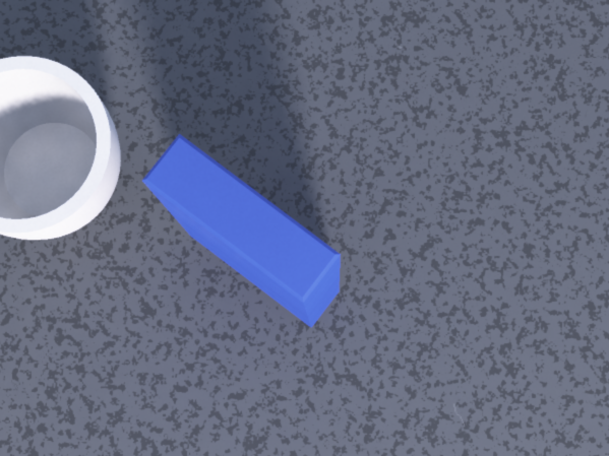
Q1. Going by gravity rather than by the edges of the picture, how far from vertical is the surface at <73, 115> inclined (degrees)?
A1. 20

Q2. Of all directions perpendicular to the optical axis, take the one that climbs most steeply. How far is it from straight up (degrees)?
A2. 81

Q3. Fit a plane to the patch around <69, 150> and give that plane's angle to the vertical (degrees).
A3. 90

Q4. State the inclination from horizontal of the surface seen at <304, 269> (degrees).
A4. 0

